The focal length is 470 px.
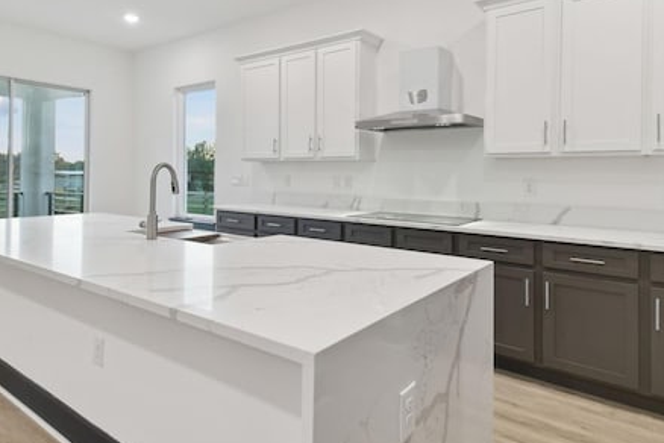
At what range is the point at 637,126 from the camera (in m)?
2.61

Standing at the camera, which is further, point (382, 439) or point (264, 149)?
point (264, 149)

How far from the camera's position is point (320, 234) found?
3.87m

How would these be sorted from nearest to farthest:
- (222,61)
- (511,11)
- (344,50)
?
(511,11) → (344,50) → (222,61)

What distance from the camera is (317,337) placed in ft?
3.29

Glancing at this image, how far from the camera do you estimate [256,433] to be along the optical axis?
4.61 ft

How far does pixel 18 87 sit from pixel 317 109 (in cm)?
397

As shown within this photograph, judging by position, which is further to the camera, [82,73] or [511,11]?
[82,73]

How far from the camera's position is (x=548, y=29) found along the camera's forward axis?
2.88 m

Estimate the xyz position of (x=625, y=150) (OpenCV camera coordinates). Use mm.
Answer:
(1760, -423, 2668)

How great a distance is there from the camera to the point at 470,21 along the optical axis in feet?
11.6

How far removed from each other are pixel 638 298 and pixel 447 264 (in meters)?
1.42

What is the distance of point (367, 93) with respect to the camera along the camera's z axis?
159 inches

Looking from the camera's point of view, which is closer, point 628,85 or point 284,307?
point 284,307

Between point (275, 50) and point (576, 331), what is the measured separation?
3.50 meters

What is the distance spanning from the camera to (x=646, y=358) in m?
2.42

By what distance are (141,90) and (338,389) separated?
21.7 feet

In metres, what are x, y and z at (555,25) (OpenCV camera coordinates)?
(1.44, -1.26, 2.85)

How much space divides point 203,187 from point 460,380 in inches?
200

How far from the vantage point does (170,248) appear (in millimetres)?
2143

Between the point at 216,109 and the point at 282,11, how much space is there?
148 centimetres

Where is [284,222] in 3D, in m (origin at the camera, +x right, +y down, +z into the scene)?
(-0.41, 0.00, 4.17)

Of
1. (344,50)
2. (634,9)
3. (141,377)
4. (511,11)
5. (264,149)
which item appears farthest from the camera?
(264,149)
